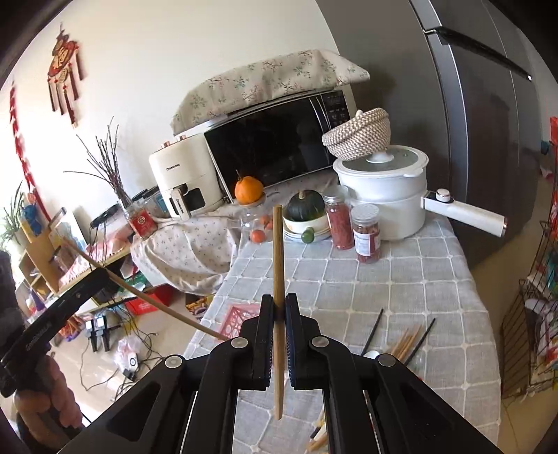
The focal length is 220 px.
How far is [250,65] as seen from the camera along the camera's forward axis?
43.5 cm

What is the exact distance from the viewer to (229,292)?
0.51m

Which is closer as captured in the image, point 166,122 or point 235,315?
point 235,315

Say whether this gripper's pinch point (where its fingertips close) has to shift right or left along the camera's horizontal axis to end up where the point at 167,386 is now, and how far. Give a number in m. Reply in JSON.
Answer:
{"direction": "left", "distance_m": 0.037}

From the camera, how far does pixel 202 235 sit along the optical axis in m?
0.71

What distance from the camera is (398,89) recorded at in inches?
18.32

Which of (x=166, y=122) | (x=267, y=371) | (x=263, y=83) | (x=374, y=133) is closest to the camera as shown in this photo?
(x=267, y=371)

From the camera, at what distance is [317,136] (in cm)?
59.1

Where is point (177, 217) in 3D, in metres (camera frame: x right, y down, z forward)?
(-0.386, -0.106, 0.734)

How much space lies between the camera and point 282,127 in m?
0.56

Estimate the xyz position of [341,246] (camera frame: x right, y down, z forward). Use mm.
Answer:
(146, 2, 502)

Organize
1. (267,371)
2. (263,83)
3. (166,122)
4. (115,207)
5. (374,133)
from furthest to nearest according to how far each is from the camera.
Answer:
(115,207) → (166,122) → (263,83) → (374,133) → (267,371)

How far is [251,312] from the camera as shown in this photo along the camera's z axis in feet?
1.09

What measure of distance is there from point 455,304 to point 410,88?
22.78 inches

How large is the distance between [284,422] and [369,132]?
1.763 ft

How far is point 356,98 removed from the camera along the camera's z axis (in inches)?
23.94

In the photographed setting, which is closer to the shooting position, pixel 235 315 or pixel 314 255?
pixel 235 315

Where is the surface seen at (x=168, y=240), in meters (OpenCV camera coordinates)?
(-0.416, -0.021, 0.725)

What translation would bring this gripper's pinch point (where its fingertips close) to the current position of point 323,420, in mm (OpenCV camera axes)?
(59, 207, 93)

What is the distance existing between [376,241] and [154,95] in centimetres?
102.7

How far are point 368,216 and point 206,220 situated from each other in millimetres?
541

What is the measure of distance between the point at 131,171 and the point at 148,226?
1.209 feet

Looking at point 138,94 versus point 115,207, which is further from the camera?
point 115,207

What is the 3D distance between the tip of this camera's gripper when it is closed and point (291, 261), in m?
0.40

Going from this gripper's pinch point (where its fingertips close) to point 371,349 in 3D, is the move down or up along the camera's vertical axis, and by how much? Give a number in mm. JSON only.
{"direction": "down", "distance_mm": 128}

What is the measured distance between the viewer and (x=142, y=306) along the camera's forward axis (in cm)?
99.0

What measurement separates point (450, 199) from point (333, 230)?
11.05 inches
